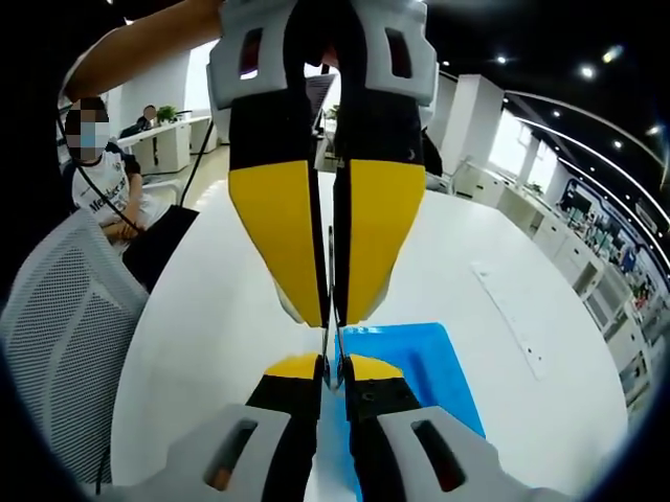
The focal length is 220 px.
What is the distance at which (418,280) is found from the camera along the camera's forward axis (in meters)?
0.350

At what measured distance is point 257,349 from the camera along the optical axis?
0.212 meters

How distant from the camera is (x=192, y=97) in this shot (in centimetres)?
283.4

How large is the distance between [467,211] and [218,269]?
80.5 cm

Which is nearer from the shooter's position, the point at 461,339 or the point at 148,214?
the point at 461,339

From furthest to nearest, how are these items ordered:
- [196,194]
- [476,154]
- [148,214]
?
[476,154] → [196,194] → [148,214]

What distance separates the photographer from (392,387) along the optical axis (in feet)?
0.238

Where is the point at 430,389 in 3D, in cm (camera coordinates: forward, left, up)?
(19.7, -10.4, -14.8)

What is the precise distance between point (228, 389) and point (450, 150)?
4590mm

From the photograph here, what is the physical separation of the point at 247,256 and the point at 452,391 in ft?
1.072

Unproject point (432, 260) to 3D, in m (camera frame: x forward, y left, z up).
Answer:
(0.407, -0.188, -0.010)

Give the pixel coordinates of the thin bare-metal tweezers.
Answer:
(332,302)

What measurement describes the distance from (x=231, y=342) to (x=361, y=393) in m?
0.193

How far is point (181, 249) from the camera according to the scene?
1.000ft

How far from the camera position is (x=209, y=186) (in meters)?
2.169

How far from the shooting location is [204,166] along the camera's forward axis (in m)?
2.726

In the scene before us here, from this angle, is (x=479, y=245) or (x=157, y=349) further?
(x=479, y=245)

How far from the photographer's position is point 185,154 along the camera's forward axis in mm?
2566
